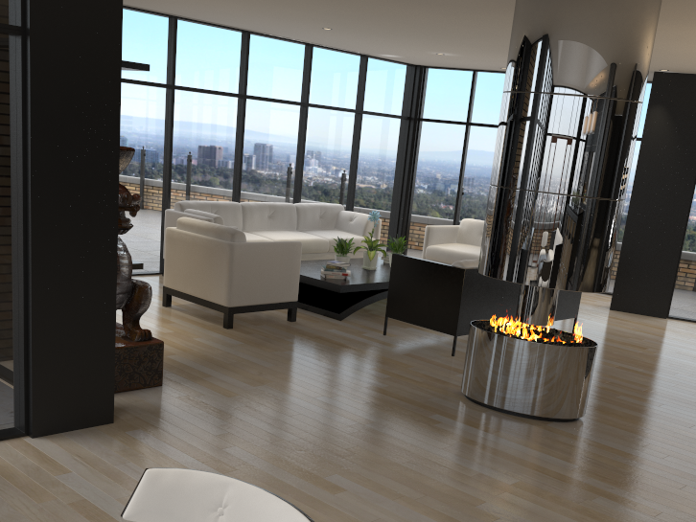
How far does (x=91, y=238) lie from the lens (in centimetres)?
451

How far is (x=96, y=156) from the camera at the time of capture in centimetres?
447

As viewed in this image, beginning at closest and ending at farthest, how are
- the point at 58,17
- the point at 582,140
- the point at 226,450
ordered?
the point at 58,17, the point at 226,450, the point at 582,140

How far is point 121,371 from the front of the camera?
530 cm

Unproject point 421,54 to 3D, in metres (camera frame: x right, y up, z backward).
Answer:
(0.88, 2.46, -10.65)

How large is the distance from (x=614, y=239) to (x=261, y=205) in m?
5.47

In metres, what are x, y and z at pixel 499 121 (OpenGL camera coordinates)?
(1.00, 0.90, -5.73)

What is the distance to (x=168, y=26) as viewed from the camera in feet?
30.7

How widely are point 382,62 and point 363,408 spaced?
23.7 ft

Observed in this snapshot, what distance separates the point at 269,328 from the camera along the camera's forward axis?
297 inches

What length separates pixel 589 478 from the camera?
463 cm

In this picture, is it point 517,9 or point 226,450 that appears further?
point 517,9

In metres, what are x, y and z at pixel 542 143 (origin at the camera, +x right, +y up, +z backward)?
(1.21, 0.72, -5.43)

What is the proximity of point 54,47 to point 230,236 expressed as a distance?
3.23 m

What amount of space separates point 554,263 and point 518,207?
1.42 feet

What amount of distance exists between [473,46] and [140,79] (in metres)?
3.50

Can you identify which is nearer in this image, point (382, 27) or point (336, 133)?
point (382, 27)

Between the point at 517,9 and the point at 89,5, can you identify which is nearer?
the point at 89,5

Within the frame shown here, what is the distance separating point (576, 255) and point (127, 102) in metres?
5.51

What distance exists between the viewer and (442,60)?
1121 centimetres

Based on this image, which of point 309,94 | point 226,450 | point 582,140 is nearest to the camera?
point 226,450

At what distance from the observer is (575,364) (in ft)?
18.1

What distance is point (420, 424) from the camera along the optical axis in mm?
5271
